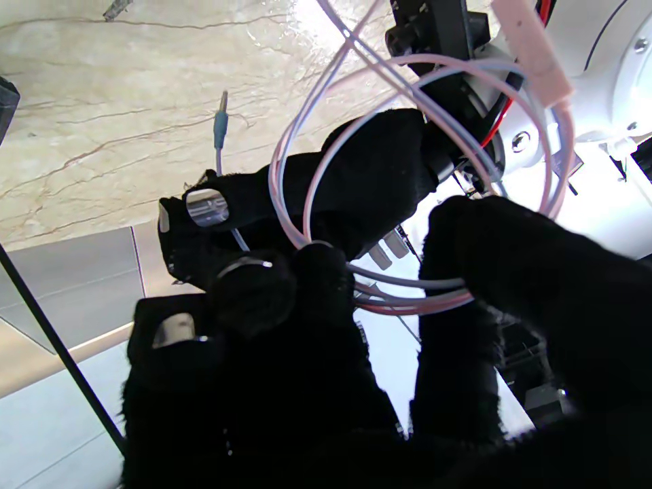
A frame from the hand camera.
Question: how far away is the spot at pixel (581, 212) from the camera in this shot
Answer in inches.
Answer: 154.4 inches.

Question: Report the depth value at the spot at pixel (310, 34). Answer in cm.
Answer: 37.9 centimetres.

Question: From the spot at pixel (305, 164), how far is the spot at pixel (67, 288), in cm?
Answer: 45.6 centimetres.

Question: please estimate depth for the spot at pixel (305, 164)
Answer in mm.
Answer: 172 millimetres.

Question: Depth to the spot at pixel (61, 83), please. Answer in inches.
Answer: 10.6 inches.

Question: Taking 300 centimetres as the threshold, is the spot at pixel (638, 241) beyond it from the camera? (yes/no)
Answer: Yes.

